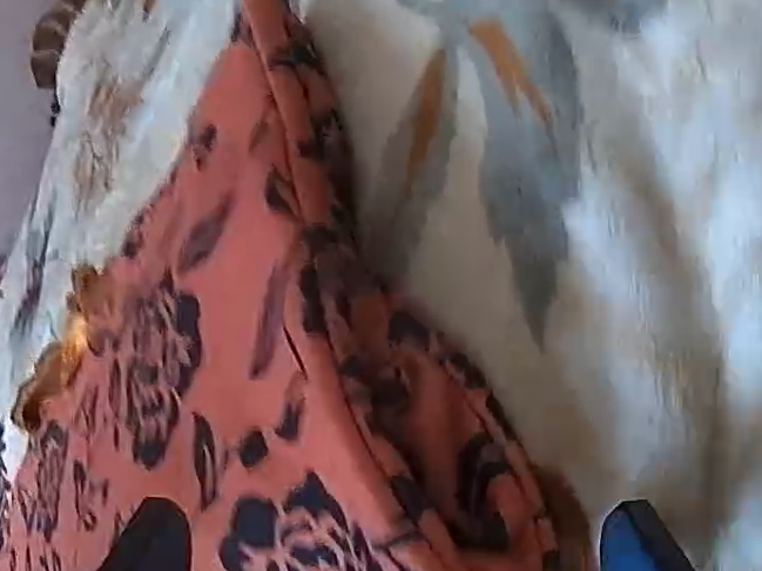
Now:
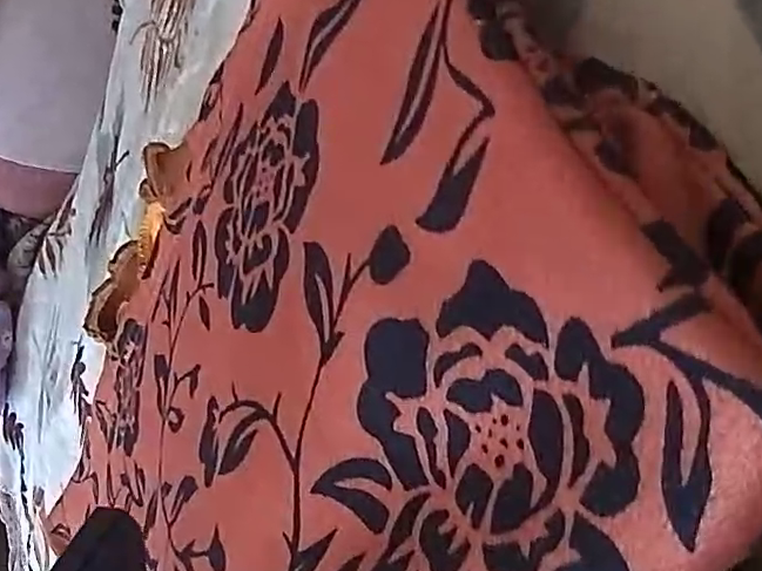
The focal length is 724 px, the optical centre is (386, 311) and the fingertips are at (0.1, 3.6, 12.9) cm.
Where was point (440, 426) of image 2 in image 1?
out of view
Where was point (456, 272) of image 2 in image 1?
[298, 473]
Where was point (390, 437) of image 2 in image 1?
out of view
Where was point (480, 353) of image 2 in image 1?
[310, 529]
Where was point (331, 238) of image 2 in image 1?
[214, 417]
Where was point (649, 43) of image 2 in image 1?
[453, 294]
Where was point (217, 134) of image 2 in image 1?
[135, 280]
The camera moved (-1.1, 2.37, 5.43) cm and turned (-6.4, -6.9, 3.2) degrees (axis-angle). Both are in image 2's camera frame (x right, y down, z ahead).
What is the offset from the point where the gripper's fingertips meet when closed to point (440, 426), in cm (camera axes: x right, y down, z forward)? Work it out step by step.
In image 1: out of view, so can't triangulate
Depth ≈ 12.3 cm
Right of the camera = (x − centre x) × depth ÷ focal length = (440 − 386) × 12.3 ÷ 724 = 0.9 cm
Down from the camera = (y − centre y) × depth ÷ focal length = (426 − 311) × 12.3 ÷ 724 = 2.0 cm
Offset = (right, down, depth) − fingertips = (0.9, 2.0, 12.3) − (0.1, 3.6, 12.9) = (0.8, -1.6, -0.6) cm
Would the fingertips close on that exact spot? maybe
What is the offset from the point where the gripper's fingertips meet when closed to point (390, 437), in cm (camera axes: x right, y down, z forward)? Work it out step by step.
In image 1: out of view, so can't triangulate
Depth ≈ 13.5 cm
Right of the camera = (x − centre x) × depth ÷ focal length = (390 − 386) × 13.5 ÷ 724 = 0.1 cm
Down from the camera = (y − centre y) × depth ÷ focal length = (437 − 311) × 13.5 ÷ 724 = 2.3 cm
Offset = (right, down, depth) − fingertips = (0.1, 2.3, 13.5) − (0.1, 3.6, 12.9) = (0.0, -1.3, 0.6) cm
Would the fingertips close on that exact spot? maybe
